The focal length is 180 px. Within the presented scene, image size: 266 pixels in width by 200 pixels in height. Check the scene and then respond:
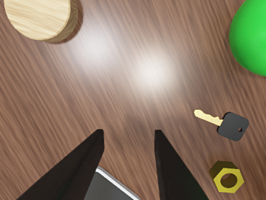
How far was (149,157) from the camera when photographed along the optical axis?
0.185 meters

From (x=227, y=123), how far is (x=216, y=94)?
0.099ft

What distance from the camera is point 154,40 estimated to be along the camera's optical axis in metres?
0.162

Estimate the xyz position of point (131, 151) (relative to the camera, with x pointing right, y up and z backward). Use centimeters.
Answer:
(-0.2, -5.3, -18.5)

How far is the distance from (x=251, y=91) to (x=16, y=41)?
22.4 cm

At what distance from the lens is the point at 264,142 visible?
178 millimetres

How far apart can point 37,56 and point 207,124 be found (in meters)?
0.175

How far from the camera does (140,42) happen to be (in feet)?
0.534

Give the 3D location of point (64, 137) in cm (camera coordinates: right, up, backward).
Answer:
(-7.0, -3.8, -18.4)

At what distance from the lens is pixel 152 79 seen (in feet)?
0.555

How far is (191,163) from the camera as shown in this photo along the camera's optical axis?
0.185 m

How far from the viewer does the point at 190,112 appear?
0.174m

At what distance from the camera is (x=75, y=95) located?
0.175 meters

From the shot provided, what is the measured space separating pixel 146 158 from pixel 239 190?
10.5cm
